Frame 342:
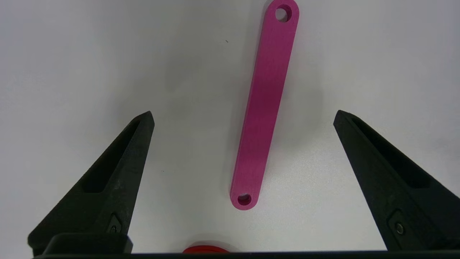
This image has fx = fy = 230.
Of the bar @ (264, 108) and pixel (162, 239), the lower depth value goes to the bar @ (264, 108).
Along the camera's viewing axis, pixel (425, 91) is 148 mm out.
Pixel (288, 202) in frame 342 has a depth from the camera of 161 mm.
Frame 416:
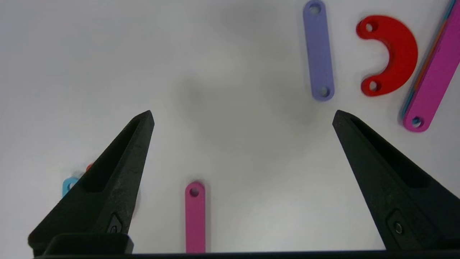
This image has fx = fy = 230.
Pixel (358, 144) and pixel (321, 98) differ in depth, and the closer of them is pixel (358, 144).
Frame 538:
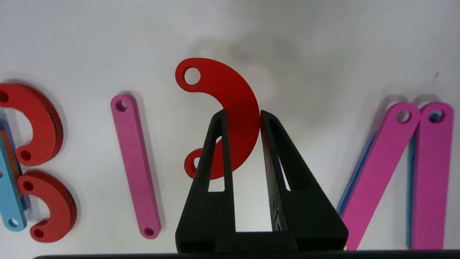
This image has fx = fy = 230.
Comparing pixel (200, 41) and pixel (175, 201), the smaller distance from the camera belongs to pixel (200, 41).
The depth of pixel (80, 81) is 182 mm.
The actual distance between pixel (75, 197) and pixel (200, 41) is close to 180 mm.
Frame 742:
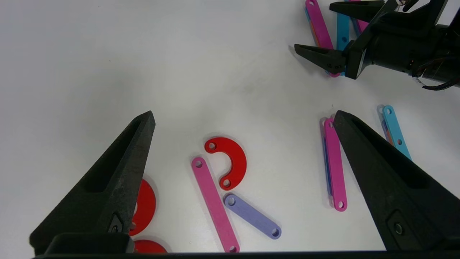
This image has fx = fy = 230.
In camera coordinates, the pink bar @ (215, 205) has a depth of 285 mm.
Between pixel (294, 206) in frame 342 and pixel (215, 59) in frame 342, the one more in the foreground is pixel (215, 59) in frame 342.
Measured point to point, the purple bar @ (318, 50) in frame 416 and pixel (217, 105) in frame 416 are 102 mm apart.
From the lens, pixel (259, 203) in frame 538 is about 191 mm away.
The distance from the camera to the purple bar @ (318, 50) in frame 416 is 202 mm.
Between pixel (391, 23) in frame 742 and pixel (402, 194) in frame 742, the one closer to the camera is pixel (402, 194) in frame 742.
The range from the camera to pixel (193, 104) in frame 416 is 222 mm.
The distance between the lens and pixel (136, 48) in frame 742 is 299 mm.
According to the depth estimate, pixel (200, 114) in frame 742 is 304 mm from the camera.
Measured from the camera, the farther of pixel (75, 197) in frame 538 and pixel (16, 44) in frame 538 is pixel (75, 197) in frame 538.
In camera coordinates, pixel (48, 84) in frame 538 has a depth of 186 mm.
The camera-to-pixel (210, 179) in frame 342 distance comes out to 155 mm.
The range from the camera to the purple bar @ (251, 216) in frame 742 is 295 mm.
